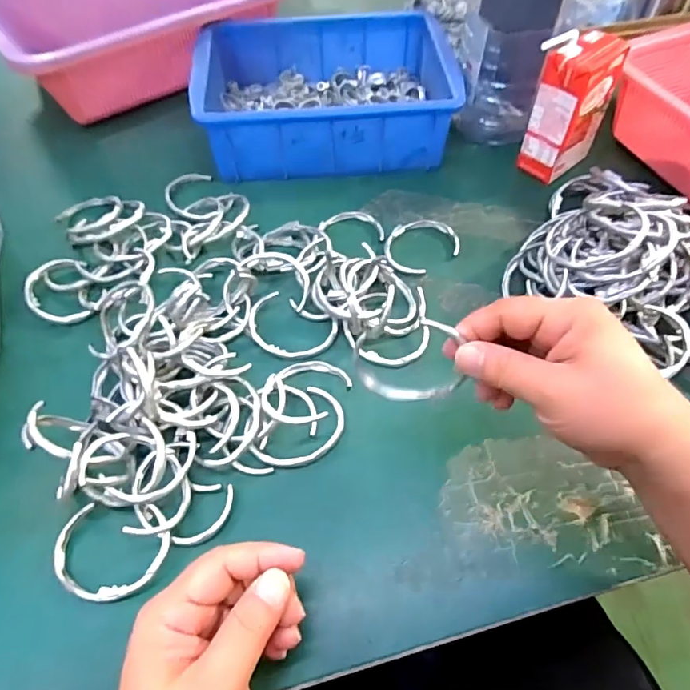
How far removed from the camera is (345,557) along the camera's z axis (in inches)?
11.74

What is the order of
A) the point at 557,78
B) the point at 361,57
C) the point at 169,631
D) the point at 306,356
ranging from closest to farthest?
the point at 169,631
the point at 306,356
the point at 557,78
the point at 361,57

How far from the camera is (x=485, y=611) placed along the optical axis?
0.276 metres

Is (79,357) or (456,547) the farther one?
(79,357)

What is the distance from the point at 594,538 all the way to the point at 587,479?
0.037 metres

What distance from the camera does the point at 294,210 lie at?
463 millimetres

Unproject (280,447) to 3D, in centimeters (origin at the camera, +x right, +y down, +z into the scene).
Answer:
(-4.3, 6.9, 32.9)

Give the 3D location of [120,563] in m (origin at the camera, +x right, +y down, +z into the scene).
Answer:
(-0.131, 0.128, 0.288)

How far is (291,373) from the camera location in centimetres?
35.7

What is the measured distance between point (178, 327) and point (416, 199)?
25.0 cm

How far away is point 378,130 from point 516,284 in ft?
0.626

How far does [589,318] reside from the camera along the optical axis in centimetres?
22.8

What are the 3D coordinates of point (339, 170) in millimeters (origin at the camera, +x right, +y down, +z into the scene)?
(-5, -172, 490)

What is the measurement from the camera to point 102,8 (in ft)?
2.131

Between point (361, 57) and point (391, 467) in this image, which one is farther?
point (361, 57)

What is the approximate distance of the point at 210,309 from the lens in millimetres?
392

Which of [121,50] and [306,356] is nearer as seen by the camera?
[306,356]

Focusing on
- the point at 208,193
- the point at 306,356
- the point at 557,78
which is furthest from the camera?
the point at 208,193

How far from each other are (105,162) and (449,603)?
1.772ft

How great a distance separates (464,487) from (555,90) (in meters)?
0.343

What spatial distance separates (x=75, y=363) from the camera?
396 millimetres

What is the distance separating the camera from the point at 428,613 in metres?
0.276

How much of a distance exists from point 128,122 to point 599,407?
574 mm
